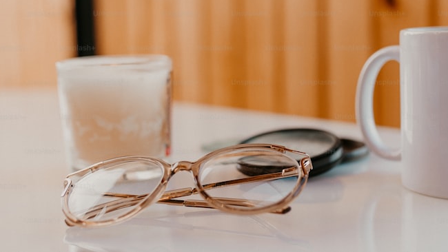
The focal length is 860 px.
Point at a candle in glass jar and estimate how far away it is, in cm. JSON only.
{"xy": [114, 106], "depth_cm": 54.9}
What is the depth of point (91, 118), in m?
0.548
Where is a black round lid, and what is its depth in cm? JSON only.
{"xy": [306, 144], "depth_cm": 57.9}
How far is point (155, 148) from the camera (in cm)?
56.8
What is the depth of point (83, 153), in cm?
55.4
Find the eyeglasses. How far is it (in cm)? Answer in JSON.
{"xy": [212, 183], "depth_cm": 48.6}
